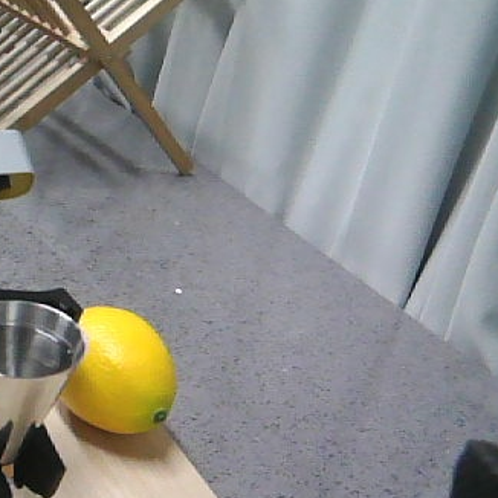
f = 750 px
Q1. Mirror the photo across its vertical centre line. From the lemon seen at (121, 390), which way is the jigger now, right or left?
[1] left
[2] right
A1. 2

Q2. Would tapping the jigger from the left move it closer to the middle of the image?
[1] yes
[2] no
A2. 1

Q3. Suppose a robot must pull the lemon, not push it, so it lines up with the image centre. Which side of the lemon should the gripper hold, left or right?
[1] right
[2] left
A3. 1

